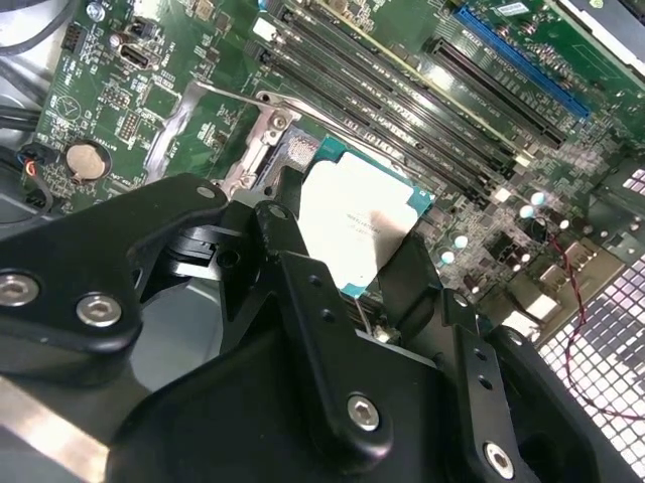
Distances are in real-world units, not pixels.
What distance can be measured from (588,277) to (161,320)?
0.817ft

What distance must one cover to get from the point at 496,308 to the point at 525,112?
0.398 feet

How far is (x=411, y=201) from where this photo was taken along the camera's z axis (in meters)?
0.15

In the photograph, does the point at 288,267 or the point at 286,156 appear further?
the point at 286,156

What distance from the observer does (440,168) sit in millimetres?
229

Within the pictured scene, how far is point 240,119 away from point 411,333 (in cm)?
15.0

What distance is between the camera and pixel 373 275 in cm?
15.5

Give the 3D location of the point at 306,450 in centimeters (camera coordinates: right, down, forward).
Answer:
(-0.2, 3.2, 6.1)

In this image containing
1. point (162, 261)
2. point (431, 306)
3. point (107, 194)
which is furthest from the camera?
point (107, 194)

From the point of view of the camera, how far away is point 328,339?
7.4cm

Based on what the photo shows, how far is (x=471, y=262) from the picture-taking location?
0.26 meters

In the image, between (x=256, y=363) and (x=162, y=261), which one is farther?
(x=162, y=261)

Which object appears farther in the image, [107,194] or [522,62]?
[107,194]

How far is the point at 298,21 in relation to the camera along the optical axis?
7.50 inches

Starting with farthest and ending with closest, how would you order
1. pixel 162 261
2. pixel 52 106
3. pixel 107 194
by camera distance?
1. pixel 107 194
2. pixel 52 106
3. pixel 162 261

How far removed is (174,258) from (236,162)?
0.380ft

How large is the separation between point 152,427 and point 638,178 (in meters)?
0.26

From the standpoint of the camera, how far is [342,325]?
0.259 feet

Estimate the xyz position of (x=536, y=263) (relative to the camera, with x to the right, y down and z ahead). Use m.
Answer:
(0.139, 0.015, 0.255)

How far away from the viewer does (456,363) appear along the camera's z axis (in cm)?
9.0

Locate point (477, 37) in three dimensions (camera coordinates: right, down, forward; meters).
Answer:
(0.080, -0.103, 0.202)

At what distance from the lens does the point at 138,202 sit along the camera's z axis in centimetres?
9.0
